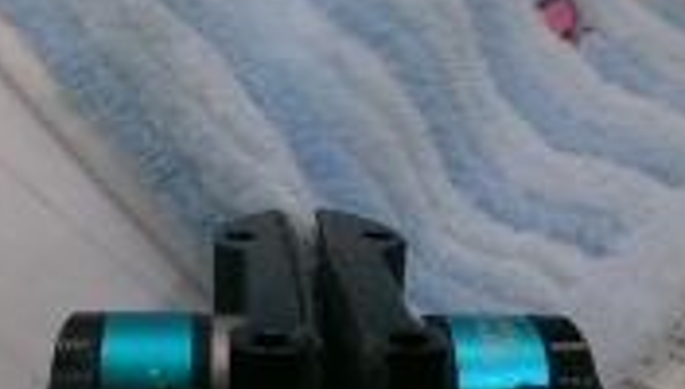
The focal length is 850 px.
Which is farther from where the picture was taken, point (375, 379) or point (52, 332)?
point (52, 332)

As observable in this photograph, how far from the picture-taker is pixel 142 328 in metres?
0.079

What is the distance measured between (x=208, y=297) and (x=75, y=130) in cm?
4.0

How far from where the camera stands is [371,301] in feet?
0.269

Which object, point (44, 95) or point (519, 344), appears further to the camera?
point (44, 95)

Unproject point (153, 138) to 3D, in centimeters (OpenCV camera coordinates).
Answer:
(-2.7, -0.8, 11.8)

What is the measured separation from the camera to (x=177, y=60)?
0.405ft

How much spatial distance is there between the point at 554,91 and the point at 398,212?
39mm

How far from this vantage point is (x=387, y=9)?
147 mm

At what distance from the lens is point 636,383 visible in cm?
10.7

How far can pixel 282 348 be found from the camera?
7.4 centimetres

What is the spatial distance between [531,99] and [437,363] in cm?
6.9

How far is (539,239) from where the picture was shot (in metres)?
0.116

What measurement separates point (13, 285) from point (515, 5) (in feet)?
0.319

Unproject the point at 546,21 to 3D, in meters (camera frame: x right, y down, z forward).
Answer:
(0.034, -0.030, 0.154)

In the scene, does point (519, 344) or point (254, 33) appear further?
point (254, 33)

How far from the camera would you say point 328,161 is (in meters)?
0.118

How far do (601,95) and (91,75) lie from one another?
0.080 metres

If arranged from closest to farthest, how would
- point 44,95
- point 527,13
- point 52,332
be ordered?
point 52,332
point 44,95
point 527,13

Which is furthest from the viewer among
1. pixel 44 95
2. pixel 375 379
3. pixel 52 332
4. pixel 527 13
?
pixel 527 13

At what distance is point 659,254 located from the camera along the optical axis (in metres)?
0.114

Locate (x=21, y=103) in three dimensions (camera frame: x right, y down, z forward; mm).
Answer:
(-51, -14, 128)

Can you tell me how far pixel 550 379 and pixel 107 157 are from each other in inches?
2.92
